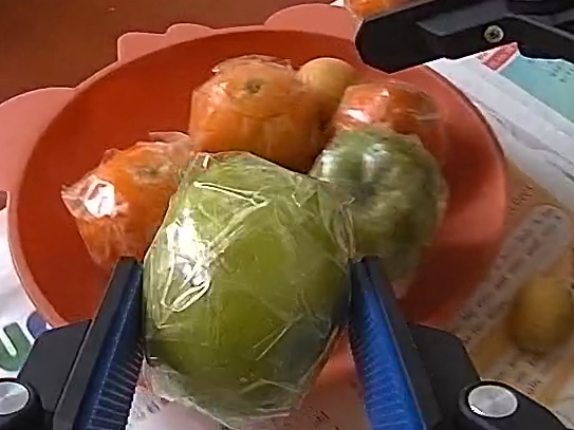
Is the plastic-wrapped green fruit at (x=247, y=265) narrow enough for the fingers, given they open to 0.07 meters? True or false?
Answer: true
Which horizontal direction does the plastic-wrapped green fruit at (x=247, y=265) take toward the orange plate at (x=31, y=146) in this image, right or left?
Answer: left
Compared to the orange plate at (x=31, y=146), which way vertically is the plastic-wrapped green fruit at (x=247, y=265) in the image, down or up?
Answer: down
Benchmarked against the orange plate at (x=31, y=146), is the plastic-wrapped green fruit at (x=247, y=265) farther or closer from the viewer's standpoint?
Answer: closer
